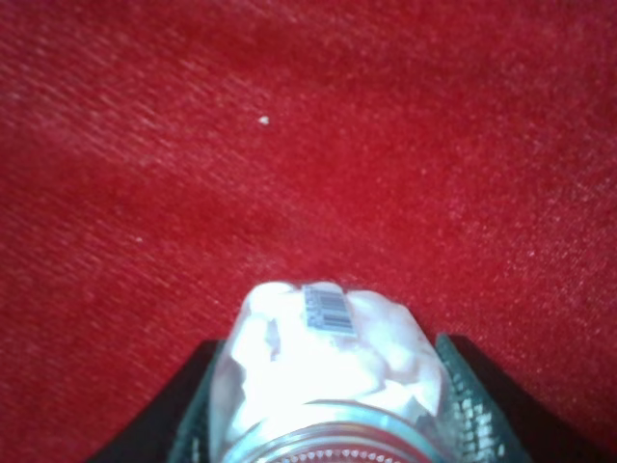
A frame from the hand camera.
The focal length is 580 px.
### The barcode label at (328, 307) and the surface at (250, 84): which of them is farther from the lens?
surface at (250, 84)

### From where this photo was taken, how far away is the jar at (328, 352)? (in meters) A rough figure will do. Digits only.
0.10

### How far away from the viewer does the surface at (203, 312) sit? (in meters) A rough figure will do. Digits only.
0.15

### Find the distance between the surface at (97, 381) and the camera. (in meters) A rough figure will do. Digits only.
0.16

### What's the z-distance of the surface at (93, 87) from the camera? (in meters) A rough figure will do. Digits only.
0.14

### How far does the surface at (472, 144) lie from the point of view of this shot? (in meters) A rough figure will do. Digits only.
0.14

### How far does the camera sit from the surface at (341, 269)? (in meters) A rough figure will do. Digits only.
0.15

